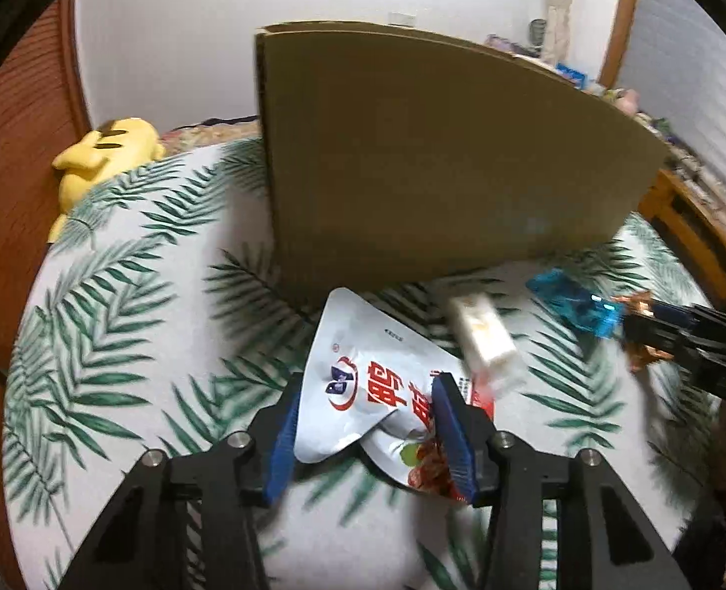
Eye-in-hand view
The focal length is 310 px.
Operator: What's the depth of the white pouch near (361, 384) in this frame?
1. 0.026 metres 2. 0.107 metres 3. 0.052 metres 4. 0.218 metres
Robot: 2
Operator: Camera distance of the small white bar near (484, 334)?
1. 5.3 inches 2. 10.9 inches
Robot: 1
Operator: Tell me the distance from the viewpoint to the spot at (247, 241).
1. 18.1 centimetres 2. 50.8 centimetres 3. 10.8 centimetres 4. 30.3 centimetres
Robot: 1
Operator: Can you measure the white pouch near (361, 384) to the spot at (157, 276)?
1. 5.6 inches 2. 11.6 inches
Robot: 1
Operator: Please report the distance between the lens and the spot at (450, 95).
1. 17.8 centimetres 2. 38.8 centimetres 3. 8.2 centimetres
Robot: 3
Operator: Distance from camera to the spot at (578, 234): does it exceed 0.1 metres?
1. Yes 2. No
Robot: 1
